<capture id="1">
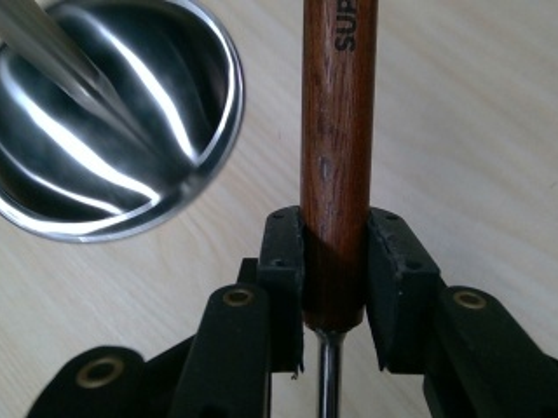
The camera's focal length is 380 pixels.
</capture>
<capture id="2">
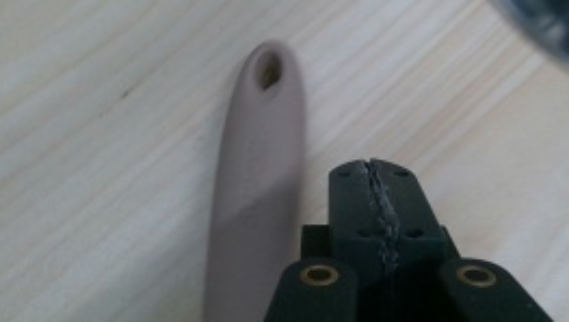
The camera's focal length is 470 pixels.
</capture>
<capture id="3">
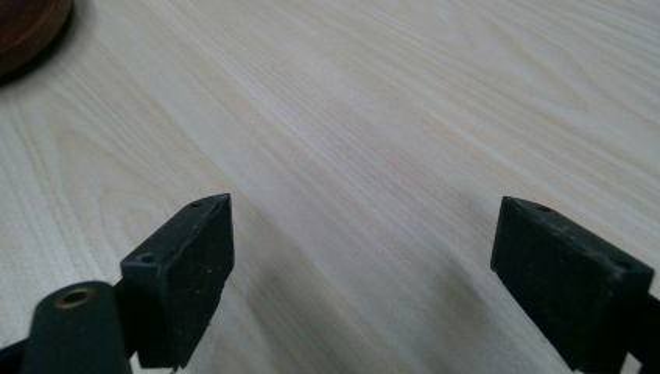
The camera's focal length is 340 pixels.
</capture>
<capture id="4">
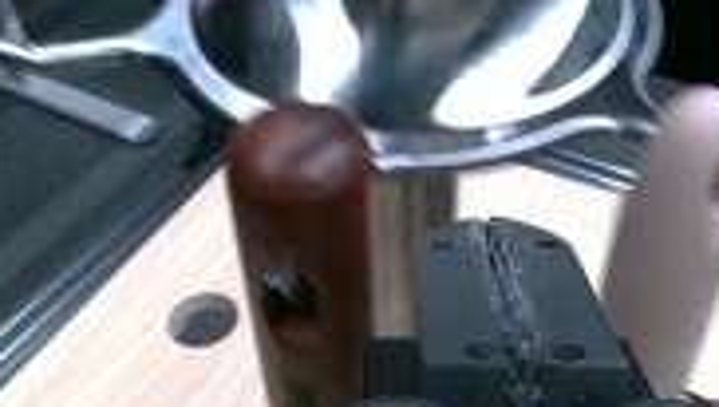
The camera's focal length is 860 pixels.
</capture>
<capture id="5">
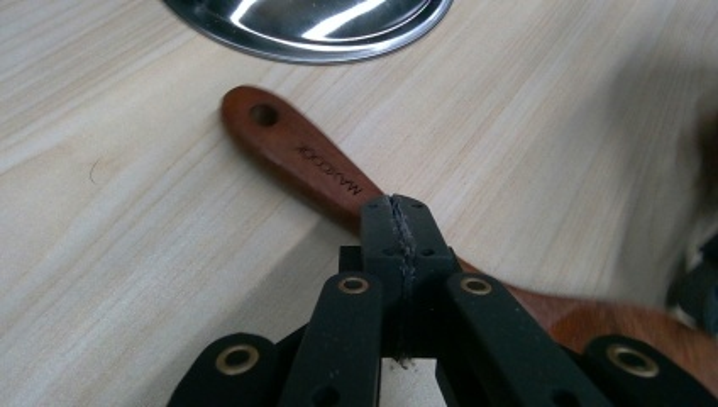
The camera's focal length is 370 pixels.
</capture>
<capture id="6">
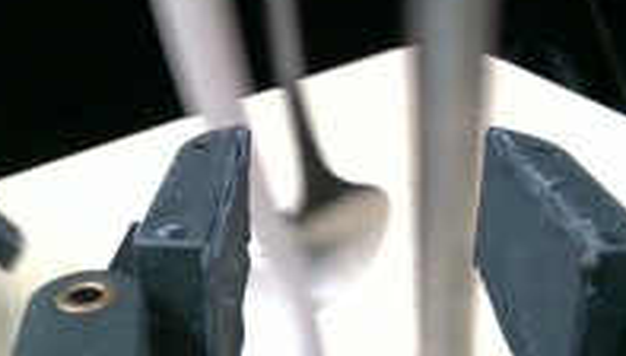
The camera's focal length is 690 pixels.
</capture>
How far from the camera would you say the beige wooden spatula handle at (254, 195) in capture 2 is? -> Around 127 mm.
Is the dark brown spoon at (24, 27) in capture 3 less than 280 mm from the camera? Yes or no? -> Yes
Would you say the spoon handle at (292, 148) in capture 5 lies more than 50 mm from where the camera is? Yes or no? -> Yes
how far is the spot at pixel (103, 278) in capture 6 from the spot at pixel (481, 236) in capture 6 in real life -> Just about 61 mm.
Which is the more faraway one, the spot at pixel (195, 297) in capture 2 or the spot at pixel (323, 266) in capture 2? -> Probably the spot at pixel (195, 297) in capture 2.
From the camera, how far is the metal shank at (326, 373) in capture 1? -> Maybe 95 mm.
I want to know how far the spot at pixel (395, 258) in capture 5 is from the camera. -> It's about 79 mm away.
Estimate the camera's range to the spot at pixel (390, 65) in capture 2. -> Looks like 142 mm.
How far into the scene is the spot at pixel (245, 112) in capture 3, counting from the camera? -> Maybe 144 mm.
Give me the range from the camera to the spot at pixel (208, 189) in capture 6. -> The depth is 83 mm.
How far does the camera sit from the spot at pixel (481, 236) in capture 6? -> I'd estimate 108 mm.
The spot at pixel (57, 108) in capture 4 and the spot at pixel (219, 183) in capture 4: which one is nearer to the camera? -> Going with the spot at pixel (219, 183) in capture 4.
